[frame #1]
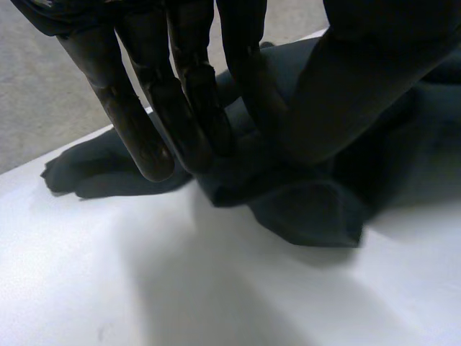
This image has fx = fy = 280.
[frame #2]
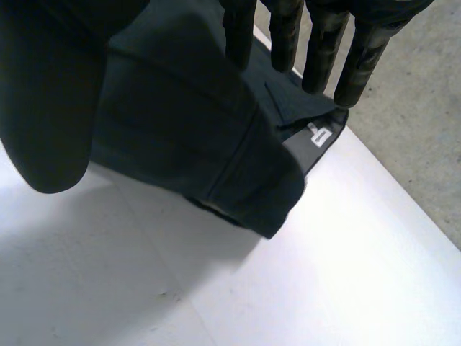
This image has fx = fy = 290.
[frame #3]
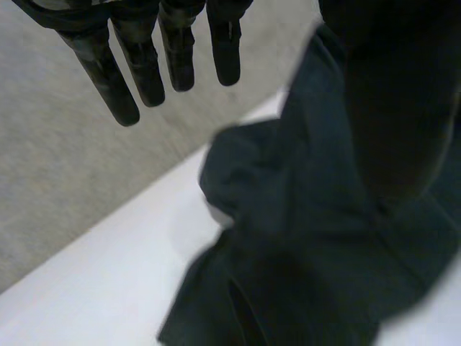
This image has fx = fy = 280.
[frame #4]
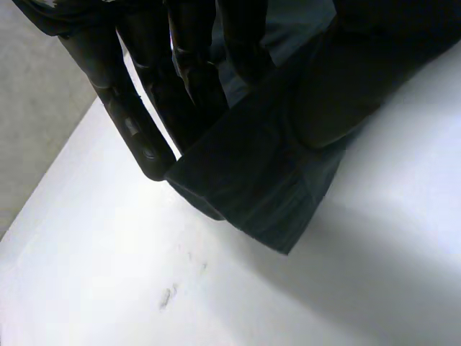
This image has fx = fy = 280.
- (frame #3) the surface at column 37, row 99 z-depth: 23.1 inches
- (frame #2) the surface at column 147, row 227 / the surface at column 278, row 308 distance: 3.7 inches
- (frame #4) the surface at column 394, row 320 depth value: 6.6 inches
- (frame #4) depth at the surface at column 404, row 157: 8.1 inches
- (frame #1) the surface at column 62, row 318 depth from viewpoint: 8.3 inches
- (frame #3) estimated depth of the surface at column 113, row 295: 16.0 inches
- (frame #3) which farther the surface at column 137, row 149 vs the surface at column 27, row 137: the surface at column 137, row 149
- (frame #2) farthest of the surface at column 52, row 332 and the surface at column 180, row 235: the surface at column 180, row 235
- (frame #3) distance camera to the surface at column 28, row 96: 22.7 inches
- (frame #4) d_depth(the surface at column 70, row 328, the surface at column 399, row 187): 5.5 inches
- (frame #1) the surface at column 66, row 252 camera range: 10.4 inches
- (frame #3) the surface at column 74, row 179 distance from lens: 25.4 inches
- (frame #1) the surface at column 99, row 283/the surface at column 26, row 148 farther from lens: the surface at column 26, row 148
